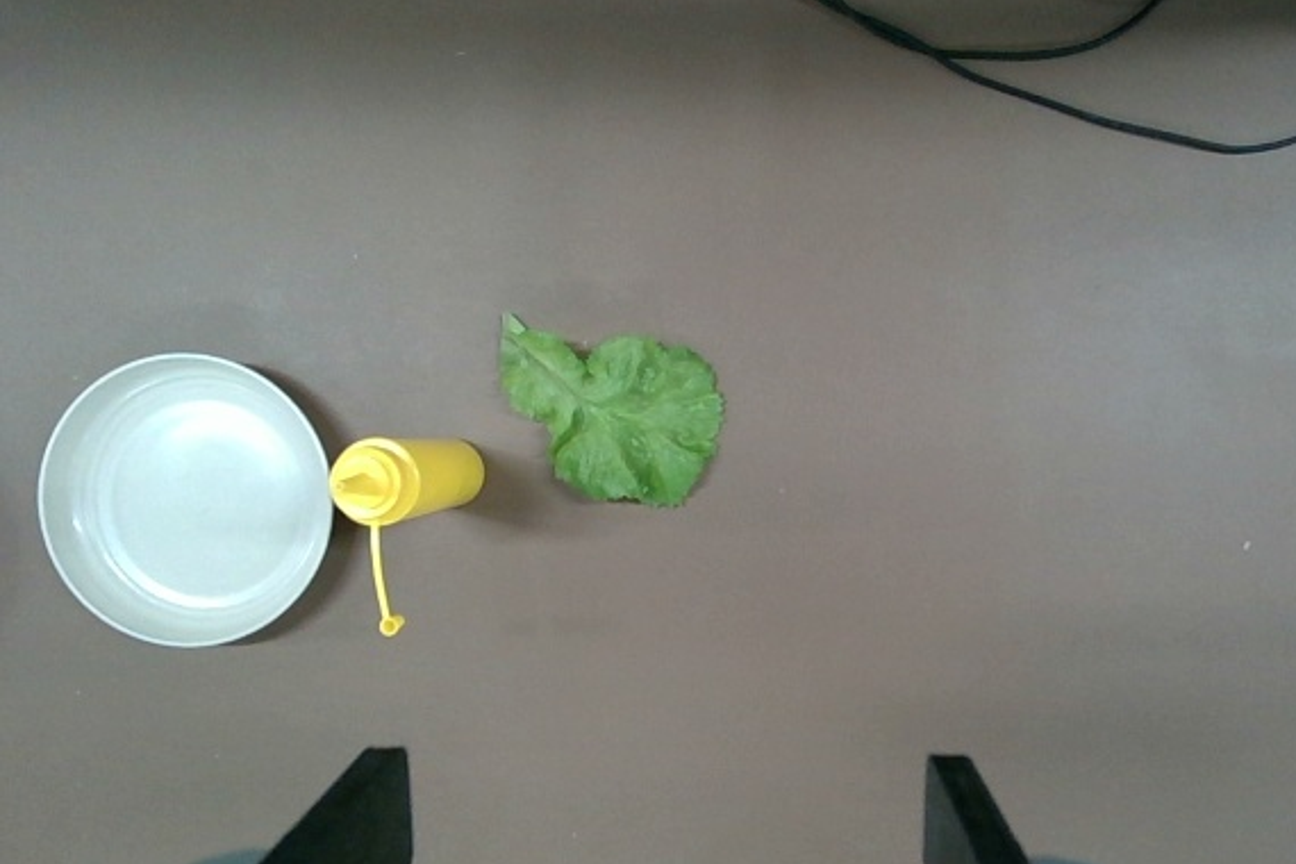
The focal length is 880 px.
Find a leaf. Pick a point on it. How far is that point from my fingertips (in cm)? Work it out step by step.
Where the fingertips would meet: pixel (675, 774), depth: about 16.4 cm
Leaf: pixel (628, 410), depth: about 59.8 cm
Ahead = object depth - fingertip depth = 59.8 - 16.4 = 43.4 cm
Right of the fingertips: about -6.0 cm
Down from the fingertips: about -8.9 cm
Straight-line distance = sqrt(ahead^2 + right^2 + down^2) = sqrt(43.4^2 + (-6.0)^2 + (-8.9)^2) = 44.7 cm
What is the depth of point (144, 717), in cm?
61.4
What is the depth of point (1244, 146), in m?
0.603
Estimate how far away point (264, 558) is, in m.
0.604
